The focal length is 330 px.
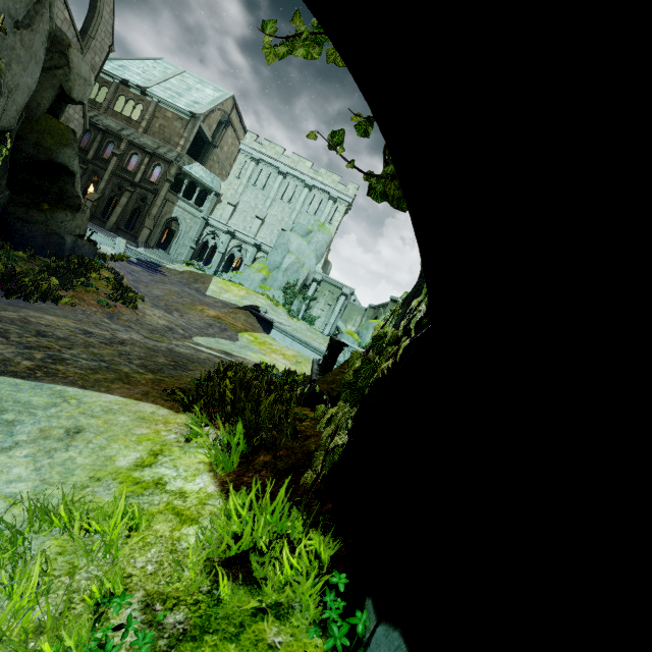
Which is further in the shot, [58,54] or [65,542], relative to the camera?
[58,54]

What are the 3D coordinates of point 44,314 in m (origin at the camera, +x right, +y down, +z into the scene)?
(-6.34, -0.26, 7.33)

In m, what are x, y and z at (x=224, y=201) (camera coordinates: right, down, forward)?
(-11.35, -13.97, 36.50)

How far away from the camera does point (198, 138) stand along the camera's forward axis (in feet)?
161

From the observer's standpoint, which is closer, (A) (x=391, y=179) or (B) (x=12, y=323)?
(A) (x=391, y=179)

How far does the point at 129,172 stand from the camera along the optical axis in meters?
32.6

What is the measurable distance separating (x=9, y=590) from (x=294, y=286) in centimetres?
3310

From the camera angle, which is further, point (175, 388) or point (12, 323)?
point (12, 323)

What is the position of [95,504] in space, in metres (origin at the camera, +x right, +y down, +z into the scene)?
(-1.85, 1.43, 2.61)

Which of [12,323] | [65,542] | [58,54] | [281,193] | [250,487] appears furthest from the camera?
[281,193]

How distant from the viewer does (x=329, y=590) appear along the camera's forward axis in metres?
2.18

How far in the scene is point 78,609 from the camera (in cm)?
189

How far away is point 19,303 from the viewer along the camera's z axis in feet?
24.1

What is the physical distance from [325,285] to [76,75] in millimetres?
27525

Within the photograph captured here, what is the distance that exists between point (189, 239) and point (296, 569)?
38.2 metres

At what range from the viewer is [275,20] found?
3.13 m

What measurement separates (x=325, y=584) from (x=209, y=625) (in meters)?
0.73

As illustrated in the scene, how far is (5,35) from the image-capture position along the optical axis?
690 cm

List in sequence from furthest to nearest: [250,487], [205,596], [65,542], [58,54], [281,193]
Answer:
[281,193] > [58,54] > [250,487] > [65,542] > [205,596]

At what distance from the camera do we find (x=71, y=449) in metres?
3.11

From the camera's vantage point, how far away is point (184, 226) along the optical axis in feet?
115

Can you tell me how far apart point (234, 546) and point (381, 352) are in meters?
1.98

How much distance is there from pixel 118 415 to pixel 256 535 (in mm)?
2543
